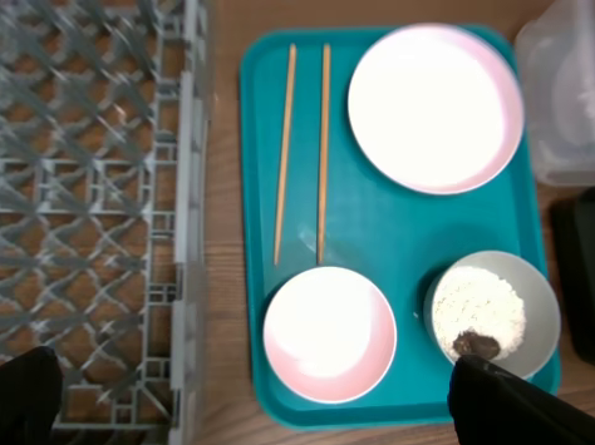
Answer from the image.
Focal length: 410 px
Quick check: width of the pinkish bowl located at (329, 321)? approximately 11.9 centimeters
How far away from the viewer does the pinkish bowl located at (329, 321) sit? approximately 40.4 centimeters
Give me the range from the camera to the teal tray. approximately 42.5 centimeters
